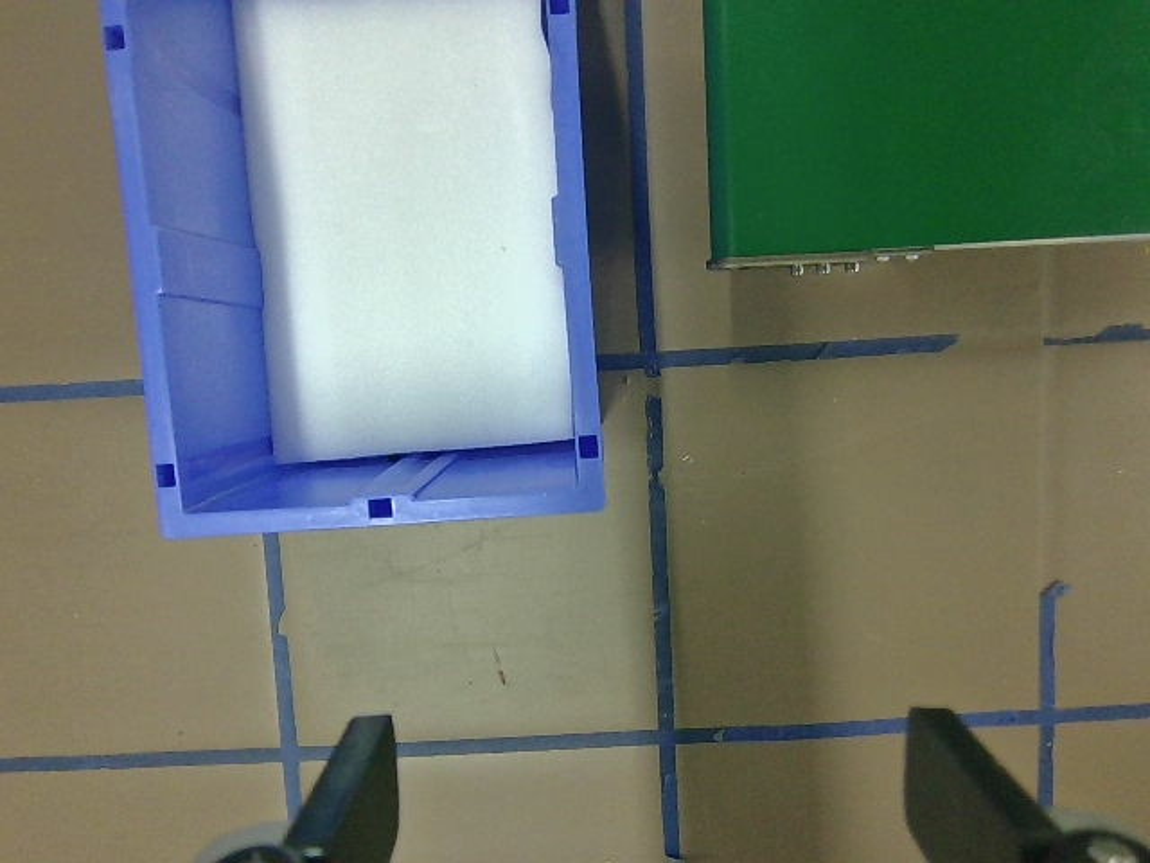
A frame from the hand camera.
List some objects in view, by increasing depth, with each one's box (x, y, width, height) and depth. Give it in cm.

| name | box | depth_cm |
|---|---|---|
| blue plastic bin | [102, 0, 502, 538] | 39.3 |
| green metal box | [704, 0, 446, 268] | 41.9 |
| white foam sheet | [234, 0, 339, 462] | 46.1 |

